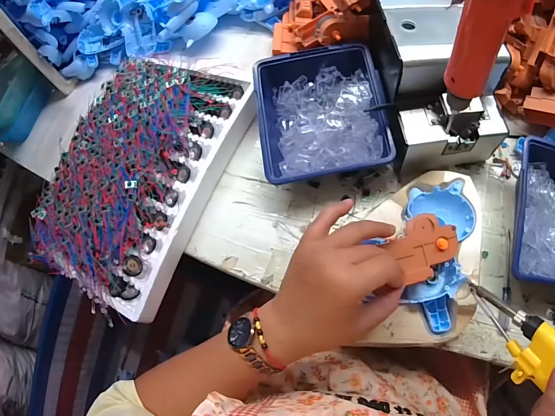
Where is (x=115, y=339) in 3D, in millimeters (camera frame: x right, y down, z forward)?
(-612, 451, 1108)

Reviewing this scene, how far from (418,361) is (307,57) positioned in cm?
41.1

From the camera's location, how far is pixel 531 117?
0.350 m

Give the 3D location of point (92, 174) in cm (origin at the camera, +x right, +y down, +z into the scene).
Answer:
(-26.9, -5.0, 44.9)

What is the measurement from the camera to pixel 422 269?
0.293 m

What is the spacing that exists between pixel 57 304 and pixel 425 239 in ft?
3.076

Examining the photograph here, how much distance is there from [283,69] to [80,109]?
447 mm

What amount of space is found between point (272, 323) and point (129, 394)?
17.3 centimetres

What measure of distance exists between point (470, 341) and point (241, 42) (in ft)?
1.807

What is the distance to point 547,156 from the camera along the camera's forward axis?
0.313 m

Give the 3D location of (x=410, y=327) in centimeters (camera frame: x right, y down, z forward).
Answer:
(12.6, 11.7, 30.9)

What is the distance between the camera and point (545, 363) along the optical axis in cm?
17.7

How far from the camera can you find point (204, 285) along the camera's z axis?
123.8cm

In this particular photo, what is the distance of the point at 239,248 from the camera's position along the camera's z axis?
419mm

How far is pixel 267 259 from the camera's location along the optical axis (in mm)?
401

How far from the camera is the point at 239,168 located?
1.485ft

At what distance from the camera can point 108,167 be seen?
1.462ft
